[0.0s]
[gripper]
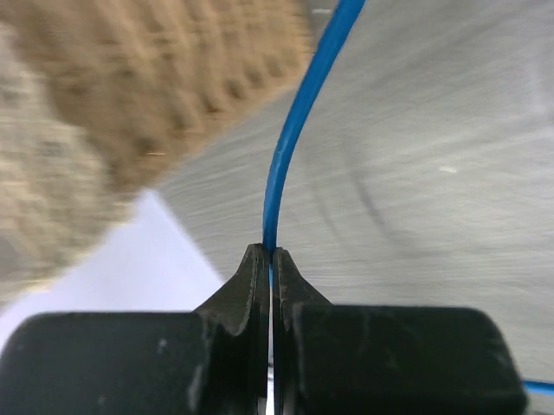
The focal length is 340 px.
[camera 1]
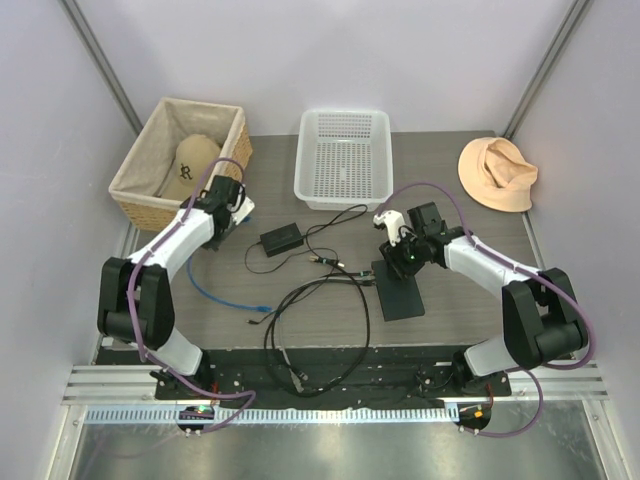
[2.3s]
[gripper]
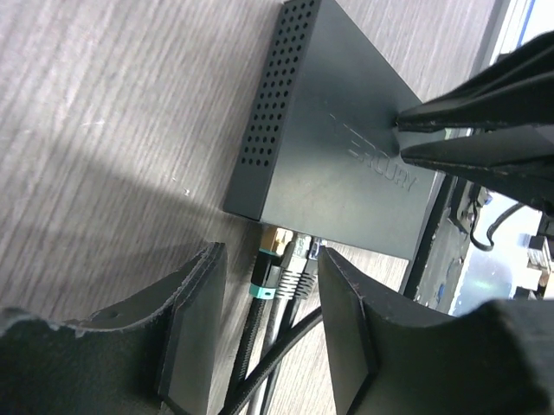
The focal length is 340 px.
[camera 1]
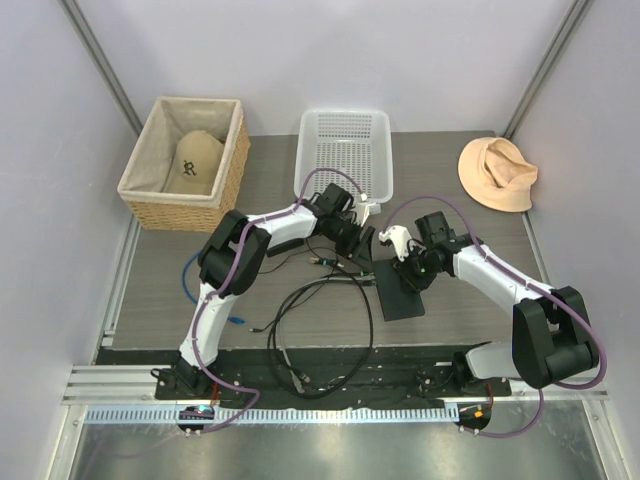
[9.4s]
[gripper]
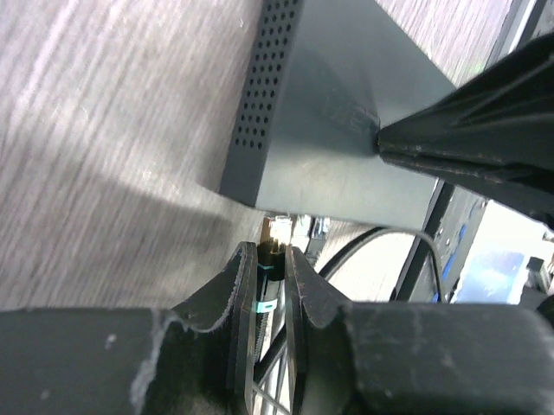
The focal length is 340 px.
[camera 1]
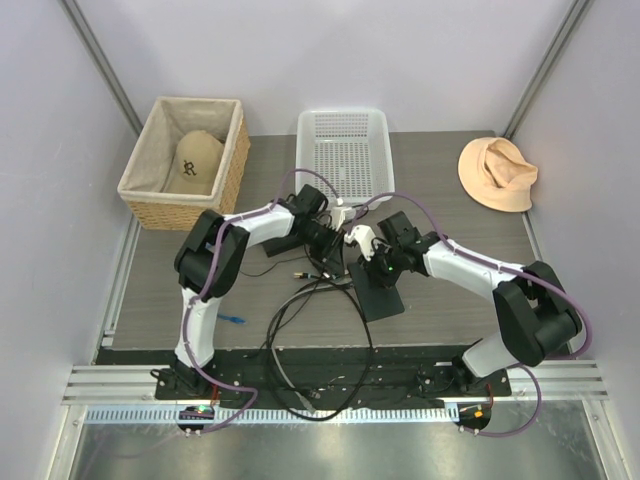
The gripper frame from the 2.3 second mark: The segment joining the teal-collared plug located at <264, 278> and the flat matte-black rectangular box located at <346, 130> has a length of eight centimetres.
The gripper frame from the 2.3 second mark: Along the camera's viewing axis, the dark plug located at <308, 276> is eighteen centimetres out.
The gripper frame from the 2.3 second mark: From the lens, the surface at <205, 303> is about eleven centimetres away.
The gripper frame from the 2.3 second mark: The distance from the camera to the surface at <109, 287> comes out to twelve centimetres.
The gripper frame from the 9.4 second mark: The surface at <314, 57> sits thirteen centimetres from the camera.
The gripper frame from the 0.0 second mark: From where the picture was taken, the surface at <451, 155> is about seventeen centimetres away.
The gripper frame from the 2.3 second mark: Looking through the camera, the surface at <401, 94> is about nineteen centimetres away.
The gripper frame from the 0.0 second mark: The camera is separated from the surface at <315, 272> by twenty-nine centimetres.
